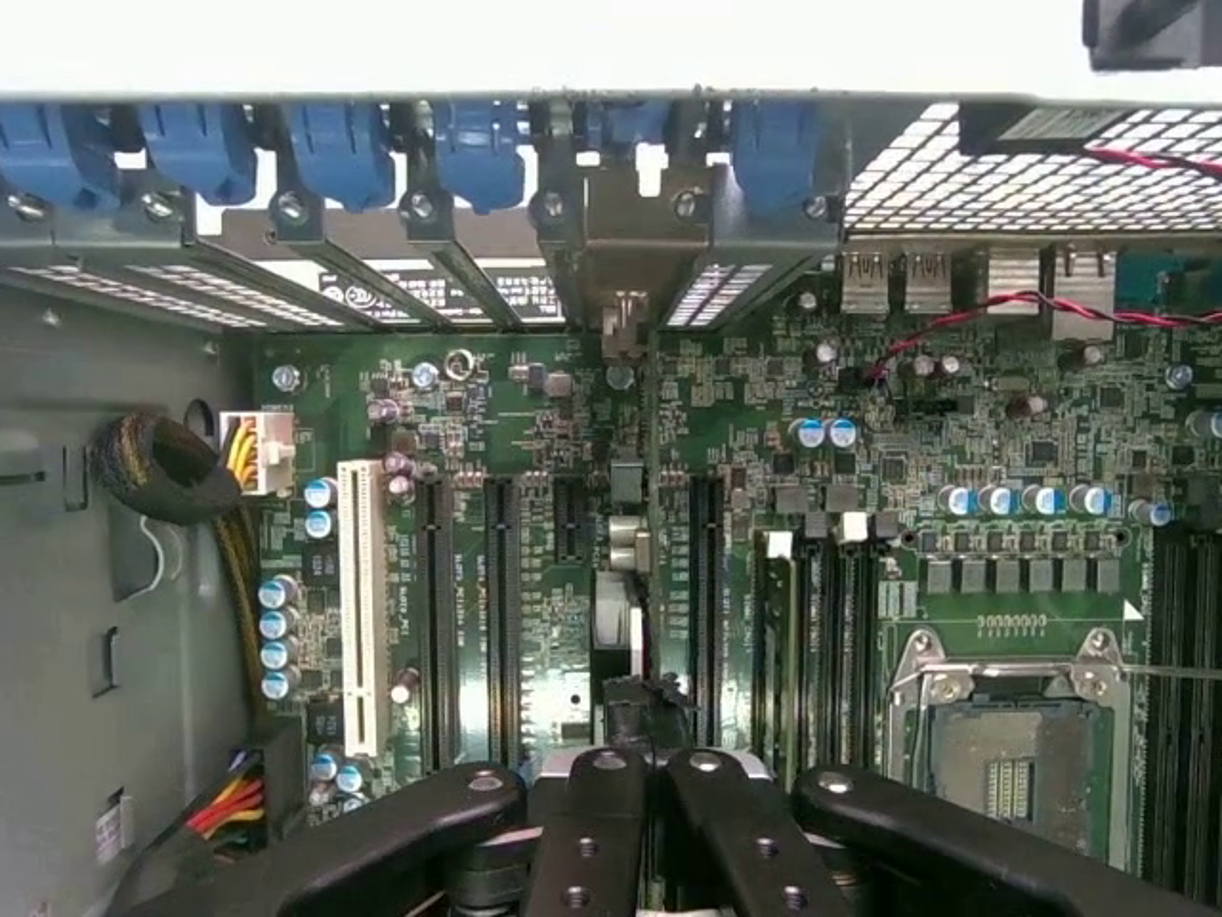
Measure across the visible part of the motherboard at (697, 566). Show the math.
True size ≈ 28.7 cm
Opposite edges: (261, 540), (1199, 596)
Size in pixels = √((1199 − 261)² + (596 − 540)²) = 940 px
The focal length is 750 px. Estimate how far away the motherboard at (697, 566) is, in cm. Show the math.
Depth = focal length × true size / size in pixels = 750 × 28.7 / 940 = 22.9 cm
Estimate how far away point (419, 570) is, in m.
0.226
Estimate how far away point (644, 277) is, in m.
0.145
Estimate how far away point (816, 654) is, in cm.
22.9
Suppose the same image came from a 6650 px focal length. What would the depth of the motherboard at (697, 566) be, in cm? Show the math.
Depth = focal length × true size / size in pixels = 6650 × 28.7 / 940 = 203.0 cm
